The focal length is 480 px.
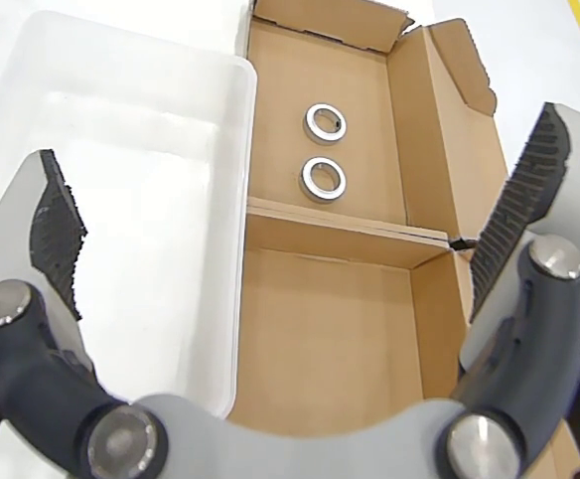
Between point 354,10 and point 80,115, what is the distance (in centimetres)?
35.4

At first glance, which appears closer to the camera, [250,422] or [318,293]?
[250,422]

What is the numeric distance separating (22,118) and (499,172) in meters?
0.629

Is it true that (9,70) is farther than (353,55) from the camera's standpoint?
No

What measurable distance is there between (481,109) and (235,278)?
582 millimetres

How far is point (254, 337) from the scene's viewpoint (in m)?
0.442

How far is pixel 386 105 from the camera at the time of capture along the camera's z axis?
0.599m

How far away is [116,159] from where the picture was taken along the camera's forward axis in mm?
454

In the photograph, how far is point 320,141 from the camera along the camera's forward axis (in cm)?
53.8

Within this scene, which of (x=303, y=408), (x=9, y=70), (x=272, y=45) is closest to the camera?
(x=9, y=70)

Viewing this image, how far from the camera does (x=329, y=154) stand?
1.769 ft

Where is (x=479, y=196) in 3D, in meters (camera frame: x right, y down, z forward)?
(0.210, -0.046, 0.541)

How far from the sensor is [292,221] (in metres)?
0.419

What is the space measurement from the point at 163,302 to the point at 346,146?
261mm

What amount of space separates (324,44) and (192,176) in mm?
270

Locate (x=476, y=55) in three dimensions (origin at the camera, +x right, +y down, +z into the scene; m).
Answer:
(0.268, -0.264, 0.654)

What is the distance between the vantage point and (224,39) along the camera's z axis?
1.802ft

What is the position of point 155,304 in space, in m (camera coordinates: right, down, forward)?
(-0.115, 0.052, 0.425)

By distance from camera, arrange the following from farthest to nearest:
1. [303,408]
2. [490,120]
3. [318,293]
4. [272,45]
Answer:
[490,120] > [272,45] > [318,293] > [303,408]

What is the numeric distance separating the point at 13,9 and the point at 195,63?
0.220 m

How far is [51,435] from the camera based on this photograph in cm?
7.3

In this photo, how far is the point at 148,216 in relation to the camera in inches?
17.59

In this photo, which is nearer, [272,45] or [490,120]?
[272,45]
